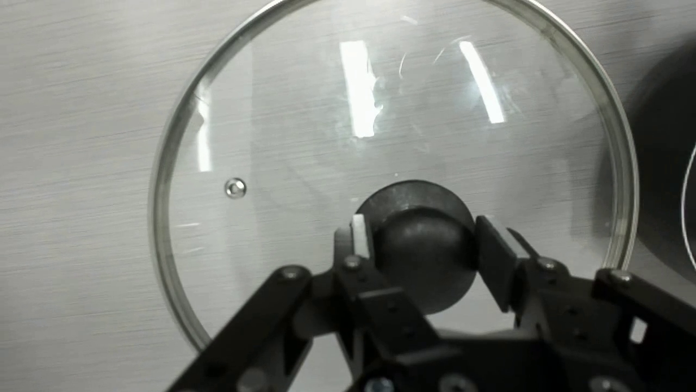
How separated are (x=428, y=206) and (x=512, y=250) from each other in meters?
0.04

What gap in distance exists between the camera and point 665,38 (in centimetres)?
35.4

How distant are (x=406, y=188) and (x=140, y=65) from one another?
34.7cm

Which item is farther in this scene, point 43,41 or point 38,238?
point 38,238

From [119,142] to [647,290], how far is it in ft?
1.49

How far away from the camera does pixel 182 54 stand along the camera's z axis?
0.39m

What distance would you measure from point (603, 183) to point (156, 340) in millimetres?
532

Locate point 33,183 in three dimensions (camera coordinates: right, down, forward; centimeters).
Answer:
(-34.7, -1.5, 43.9)

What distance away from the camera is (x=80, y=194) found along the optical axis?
1.440 ft

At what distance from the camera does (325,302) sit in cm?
11.6

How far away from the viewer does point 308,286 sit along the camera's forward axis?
0.11 meters

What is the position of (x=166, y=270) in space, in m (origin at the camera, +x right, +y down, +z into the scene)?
(-0.095, 0.038, 0.207)

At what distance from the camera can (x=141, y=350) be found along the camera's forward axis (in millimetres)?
497

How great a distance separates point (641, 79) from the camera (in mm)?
365

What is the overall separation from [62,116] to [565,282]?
0.48 meters

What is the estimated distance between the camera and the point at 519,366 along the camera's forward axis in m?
0.09

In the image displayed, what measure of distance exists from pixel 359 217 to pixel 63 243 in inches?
17.64

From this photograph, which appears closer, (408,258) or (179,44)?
(408,258)

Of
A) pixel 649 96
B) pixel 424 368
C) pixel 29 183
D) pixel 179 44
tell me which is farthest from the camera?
pixel 29 183

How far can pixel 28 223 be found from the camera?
0.45m

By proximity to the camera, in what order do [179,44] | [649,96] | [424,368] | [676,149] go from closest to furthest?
1. [424,368]
2. [676,149]
3. [649,96]
4. [179,44]

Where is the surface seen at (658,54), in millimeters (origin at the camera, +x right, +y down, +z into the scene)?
(277, -128, 359)

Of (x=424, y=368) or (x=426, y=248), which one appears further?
(x=426, y=248)
